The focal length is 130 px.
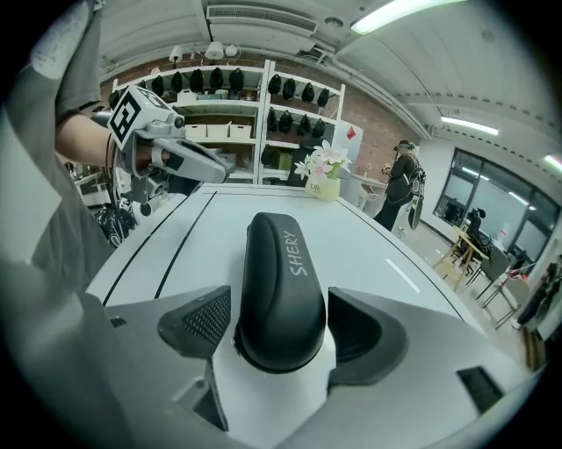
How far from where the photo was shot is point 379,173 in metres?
2.829

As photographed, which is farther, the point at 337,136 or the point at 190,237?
the point at 337,136

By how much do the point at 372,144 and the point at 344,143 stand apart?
5.004ft

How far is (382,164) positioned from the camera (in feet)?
9.004

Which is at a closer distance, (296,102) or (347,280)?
(347,280)

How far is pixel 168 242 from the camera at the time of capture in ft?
0.590

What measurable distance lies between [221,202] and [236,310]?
0.939 ft

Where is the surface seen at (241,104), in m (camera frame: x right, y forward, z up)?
(-0.431, 1.136, 1.288)

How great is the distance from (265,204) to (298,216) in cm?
9.6

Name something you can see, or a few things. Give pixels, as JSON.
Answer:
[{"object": "case", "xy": [281, 281]}]

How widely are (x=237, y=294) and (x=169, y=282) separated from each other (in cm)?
8.7

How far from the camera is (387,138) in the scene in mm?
2431

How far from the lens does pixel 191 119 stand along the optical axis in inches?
56.72

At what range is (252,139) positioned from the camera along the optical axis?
140.2 cm

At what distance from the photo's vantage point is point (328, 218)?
329 millimetres

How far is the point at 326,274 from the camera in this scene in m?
0.171

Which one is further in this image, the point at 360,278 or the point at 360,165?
the point at 360,165

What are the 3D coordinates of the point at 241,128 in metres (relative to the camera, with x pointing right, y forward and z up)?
(-0.457, 1.315, 1.089)
